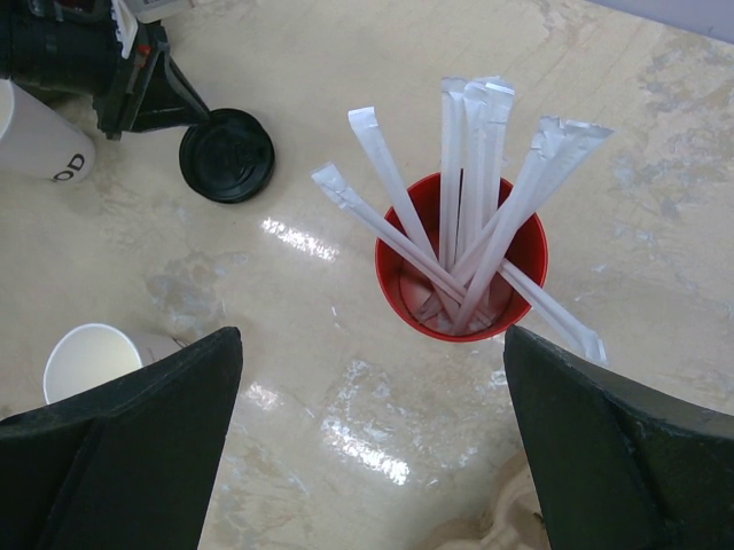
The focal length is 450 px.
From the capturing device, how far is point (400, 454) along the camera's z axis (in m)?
0.41

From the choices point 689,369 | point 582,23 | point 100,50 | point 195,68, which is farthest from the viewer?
point 195,68

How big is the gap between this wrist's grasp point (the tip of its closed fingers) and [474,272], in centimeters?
19.1

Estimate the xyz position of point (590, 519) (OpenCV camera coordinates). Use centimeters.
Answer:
(4.3, 4.8, 8.9)

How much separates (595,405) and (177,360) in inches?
3.69

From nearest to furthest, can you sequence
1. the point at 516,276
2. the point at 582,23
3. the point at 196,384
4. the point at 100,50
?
the point at 196,384 → the point at 516,276 → the point at 100,50 → the point at 582,23

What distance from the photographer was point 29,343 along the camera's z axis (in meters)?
0.48

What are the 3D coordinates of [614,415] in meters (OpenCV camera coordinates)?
(0.043, 0.024, 0.081)

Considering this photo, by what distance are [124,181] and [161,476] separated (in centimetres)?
48.2

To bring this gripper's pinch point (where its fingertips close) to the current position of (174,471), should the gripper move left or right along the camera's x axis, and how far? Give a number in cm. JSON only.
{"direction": "left", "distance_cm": 4.3}

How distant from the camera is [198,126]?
0.44 metres

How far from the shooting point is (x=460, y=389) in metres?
0.41

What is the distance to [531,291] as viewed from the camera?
0.26 meters

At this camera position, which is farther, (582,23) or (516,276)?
(582,23)

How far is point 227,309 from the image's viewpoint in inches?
17.90

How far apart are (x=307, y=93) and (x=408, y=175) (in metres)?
0.14

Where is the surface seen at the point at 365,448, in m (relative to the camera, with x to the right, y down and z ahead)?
(-0.010, 0.155, 0.419)

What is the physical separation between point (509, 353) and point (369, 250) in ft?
1.00

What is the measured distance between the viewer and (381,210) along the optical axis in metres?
0.44

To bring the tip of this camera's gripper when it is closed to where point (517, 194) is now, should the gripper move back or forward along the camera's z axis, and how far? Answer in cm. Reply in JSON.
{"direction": "forward", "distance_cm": 10.0}

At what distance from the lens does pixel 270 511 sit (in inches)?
16.75

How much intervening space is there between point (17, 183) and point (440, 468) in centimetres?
55.7

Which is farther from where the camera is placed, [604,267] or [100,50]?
[604,267]

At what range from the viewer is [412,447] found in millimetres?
412

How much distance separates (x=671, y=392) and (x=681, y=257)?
0.12 metres

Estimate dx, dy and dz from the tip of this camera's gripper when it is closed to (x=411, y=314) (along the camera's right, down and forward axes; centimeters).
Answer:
(3.4, 1.3, 27.3)

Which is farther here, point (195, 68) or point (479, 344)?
point (195, 68)
